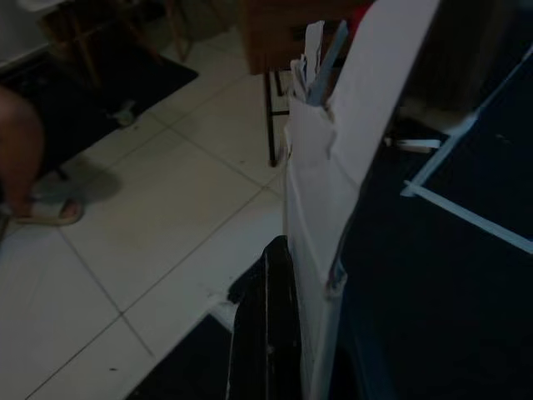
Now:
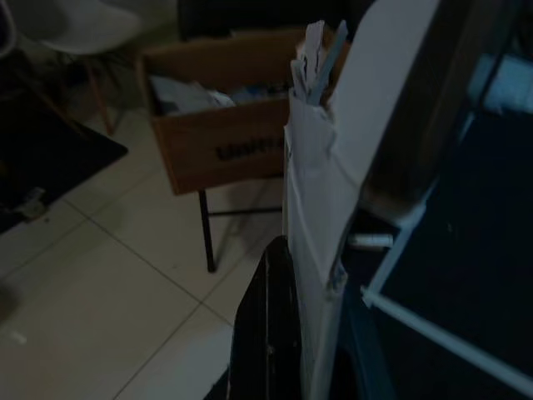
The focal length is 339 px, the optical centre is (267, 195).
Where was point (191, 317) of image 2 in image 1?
[256, 198]
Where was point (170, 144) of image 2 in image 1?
[251, 23]
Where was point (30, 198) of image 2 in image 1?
[123, 108]
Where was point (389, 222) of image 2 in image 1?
[438, 130]
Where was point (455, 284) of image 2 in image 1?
[497, 180]
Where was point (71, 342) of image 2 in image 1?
[161, 211]
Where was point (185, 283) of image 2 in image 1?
[250, 174]
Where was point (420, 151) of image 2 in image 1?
[474, 56]
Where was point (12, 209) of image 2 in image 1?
[111, 115]
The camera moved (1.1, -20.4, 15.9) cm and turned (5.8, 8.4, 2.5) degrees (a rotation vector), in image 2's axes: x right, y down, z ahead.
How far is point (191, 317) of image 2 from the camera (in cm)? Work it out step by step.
Same point in image 1: (256, 198)
Lens distortion: small
Without the rotation = (256, 198) rotated by (-5.8, -8.4, -2.5) degrees = (206, 234)
Parallax in y = 234 − 317 = -83 px
Pixels from centre = 234 − 195 = 39 px
Depth = (focal length × move down − pixels from centre × move ahead) / parallax = (339 × (-20.4) − 39 × 15.9) / (-83) = (-6915.6 − 620.1) / (-83) = -7535.7 / (-83) = 90.8 cm
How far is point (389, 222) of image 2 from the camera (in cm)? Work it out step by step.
Same point in image 1: (438, 130)
Lens distortion: small
Without the rotation = (438, 130) rotated by (-5.8, -8.4, -2.5) degrees = (376, 162)
Parallax in y = 162 − 222 = -60 px
Pixels from centre = 162 − 195 = -33 px
Depth = (focal length × move down − pixels from centre × move ahead) / parallax = (339 × (-20.4) − (-33) × 15.9) / (-60) = (-6915.6 − (-524.7)) / (-60) = -6390.9 / (-60) = 106.5 cm
